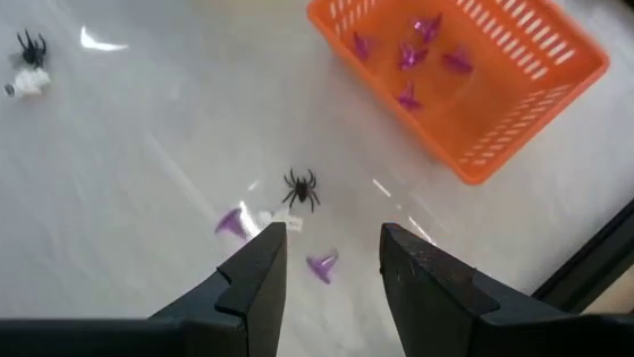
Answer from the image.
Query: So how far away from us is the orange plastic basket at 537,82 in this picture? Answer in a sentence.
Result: The distance from the camera to the orange plastic basket at 537,82 is 266 millimetres.
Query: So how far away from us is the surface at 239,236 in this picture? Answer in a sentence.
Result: The distance from the camera to the surface at 239,236 is 282 millimetres.
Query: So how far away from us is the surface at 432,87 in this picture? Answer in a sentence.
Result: The distance from the camera to the surface at 432,87 is 277 millimetres.
